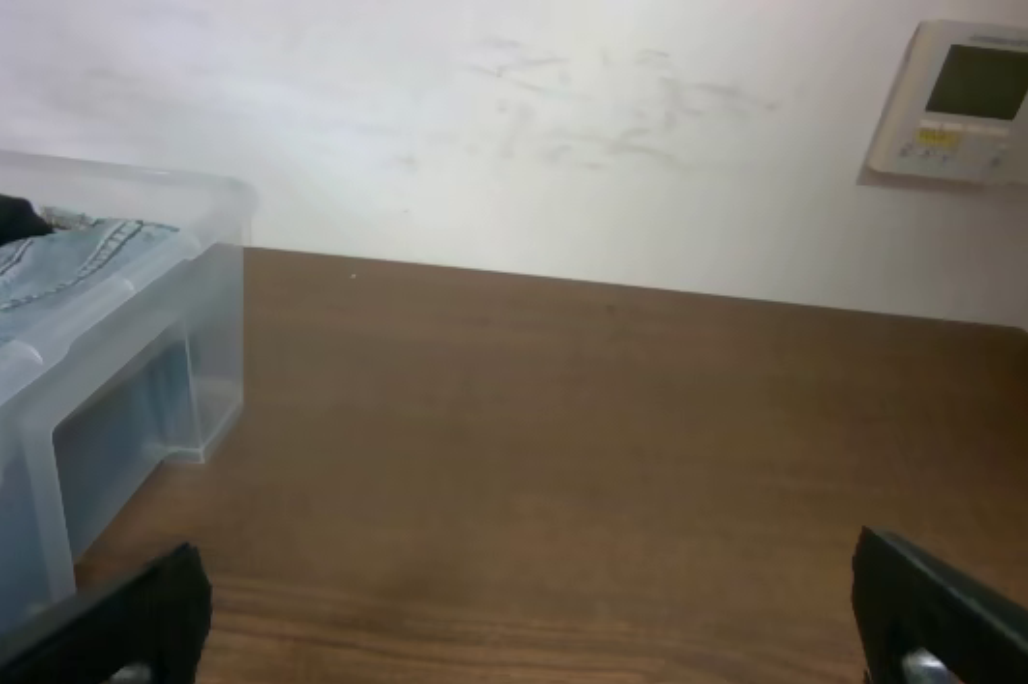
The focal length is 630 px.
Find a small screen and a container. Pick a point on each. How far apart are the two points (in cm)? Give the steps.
Small screen: pixel (984, 97), depth ≈ 53.0 cm
Container: pixel (126, 389), depth ≈ 27.5 cm
Offset in the image plane ≈ 62.1 cm
Depth offset = 53.0 − 27.5 = 25.5 cm
Straight-line distance = √(offset in the image plane² + depth offset²) = √(62.1² + 25.5²) = 67.1 cm
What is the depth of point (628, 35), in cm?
52.4
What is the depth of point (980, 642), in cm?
6.3
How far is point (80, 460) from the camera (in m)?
0.257
